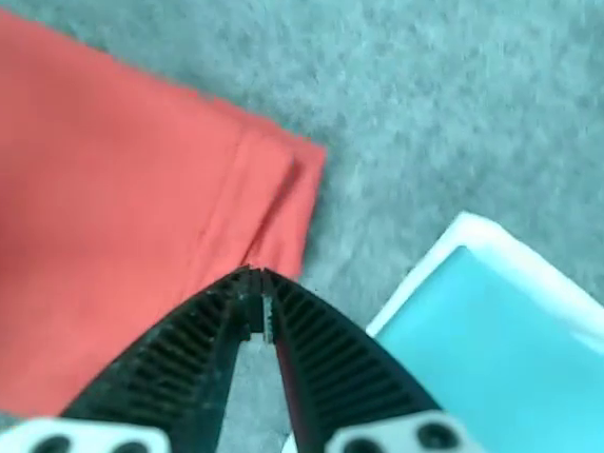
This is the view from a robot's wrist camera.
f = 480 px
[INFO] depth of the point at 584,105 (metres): 0.185
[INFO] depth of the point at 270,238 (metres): 0.189
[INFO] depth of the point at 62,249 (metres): 0.188
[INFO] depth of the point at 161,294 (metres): 0.195
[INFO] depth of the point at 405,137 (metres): 0.186
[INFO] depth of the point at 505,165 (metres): 0.192
